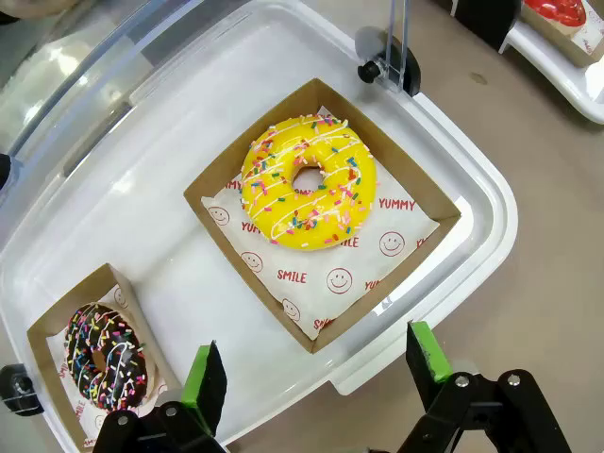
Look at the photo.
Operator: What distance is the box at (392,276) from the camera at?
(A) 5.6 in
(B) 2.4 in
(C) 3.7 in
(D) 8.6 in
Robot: D
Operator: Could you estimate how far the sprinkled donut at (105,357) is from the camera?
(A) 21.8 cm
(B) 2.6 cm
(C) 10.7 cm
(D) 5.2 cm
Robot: A
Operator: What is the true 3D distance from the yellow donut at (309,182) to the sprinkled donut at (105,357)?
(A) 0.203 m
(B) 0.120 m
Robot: A
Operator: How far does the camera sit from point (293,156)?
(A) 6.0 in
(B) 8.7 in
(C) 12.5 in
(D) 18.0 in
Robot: B
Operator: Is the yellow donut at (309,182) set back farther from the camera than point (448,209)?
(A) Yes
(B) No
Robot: A
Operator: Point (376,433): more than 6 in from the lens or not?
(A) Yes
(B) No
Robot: A
